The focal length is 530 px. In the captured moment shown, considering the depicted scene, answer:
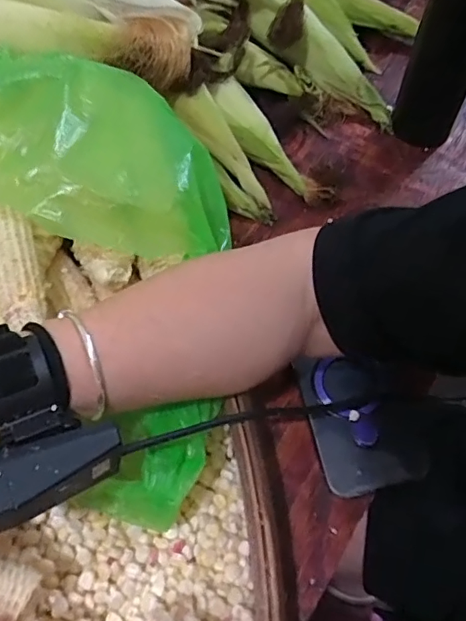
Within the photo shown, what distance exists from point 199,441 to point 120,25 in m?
0.35

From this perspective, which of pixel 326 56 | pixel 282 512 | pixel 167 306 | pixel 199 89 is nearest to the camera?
pixel 167 306

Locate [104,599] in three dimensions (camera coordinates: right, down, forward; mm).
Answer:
(-80, 180, 342)

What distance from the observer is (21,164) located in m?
0.32

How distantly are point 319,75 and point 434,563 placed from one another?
1.583 feet

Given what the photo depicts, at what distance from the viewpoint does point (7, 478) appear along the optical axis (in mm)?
263

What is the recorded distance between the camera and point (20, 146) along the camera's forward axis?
0.32 m

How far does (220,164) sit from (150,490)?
0.31 m

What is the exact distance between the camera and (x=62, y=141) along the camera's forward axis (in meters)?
0.33

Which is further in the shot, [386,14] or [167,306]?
[386,14]

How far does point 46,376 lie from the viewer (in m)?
0.28

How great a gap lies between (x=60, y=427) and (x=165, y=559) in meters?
0.13

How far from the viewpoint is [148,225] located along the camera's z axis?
12.84 inches

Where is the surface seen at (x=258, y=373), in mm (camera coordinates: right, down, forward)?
(16, 39, 331)

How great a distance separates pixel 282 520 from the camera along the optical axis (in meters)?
0.39

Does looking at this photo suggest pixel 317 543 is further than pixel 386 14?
No

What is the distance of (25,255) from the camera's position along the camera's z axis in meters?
0.35

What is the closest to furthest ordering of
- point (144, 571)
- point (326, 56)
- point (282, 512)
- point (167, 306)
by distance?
1. point (167, 306)
2. point (144, 571)
3. point (282, 512)
4. point (326, 56)

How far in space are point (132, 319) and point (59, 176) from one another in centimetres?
10.2

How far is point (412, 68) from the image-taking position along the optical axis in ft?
1.62

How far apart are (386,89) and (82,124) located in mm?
394

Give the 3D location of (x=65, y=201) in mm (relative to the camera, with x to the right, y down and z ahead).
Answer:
(-101, -66, 316)
